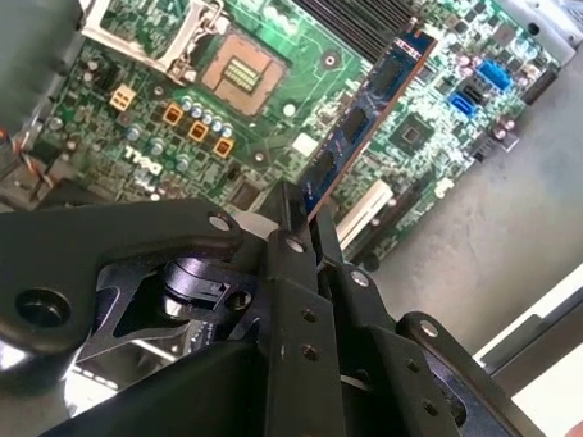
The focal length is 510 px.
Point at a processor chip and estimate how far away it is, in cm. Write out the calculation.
Position in the image: (245, 72)
Edge pixels: (217, 55), (270, 93)
Apparent size = √((270 - 217)² + (93 - 55)²) = 65 px
Physical size ≈ 3.9 cm
Distance = focal length × physical size / apparent size = 510 × 3.9 / 65 = 30.6 cm
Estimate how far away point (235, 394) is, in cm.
7.8
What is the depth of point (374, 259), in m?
0.37
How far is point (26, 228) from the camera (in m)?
0.08
